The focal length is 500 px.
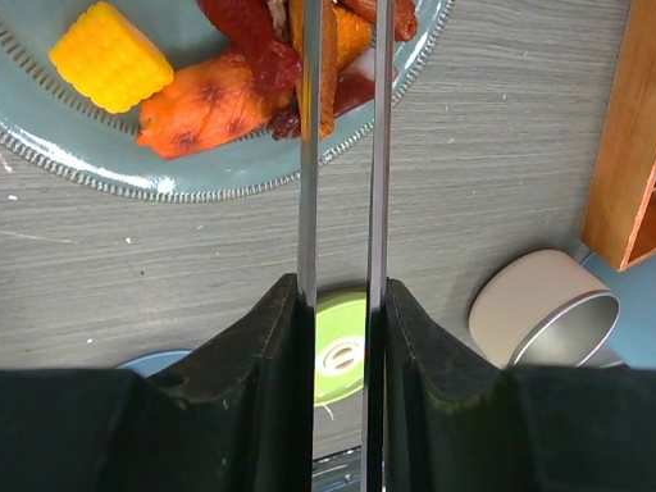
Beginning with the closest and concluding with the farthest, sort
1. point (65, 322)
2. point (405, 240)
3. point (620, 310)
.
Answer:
point (65, 322) → point (405, 240) → point (620, 310)

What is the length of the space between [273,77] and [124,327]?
0.626 ft

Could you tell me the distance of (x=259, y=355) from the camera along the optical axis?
87 millimetres

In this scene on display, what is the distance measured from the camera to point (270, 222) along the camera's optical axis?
0.958ft

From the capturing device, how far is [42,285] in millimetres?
258

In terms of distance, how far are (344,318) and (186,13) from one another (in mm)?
223

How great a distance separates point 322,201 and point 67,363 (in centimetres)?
17.5

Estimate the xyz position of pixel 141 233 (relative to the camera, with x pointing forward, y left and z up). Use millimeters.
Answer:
(263, 96, 6)

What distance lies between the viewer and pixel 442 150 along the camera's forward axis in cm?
31.2

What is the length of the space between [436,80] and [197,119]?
141mm

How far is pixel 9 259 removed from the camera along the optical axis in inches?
9.53

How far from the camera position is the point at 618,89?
1.097ft

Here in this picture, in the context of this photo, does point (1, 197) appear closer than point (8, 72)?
No

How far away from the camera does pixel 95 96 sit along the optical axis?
0.17 meters

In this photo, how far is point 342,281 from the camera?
0.35m

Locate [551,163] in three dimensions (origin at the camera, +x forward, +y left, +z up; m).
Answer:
(0.364, -0.166, 0.061)

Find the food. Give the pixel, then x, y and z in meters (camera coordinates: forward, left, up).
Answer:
(255, 60), at (0.174, 0.025, 0.065)

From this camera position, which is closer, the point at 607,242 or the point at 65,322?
the point at 65,322

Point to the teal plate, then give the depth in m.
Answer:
(191,181), 0.233 m
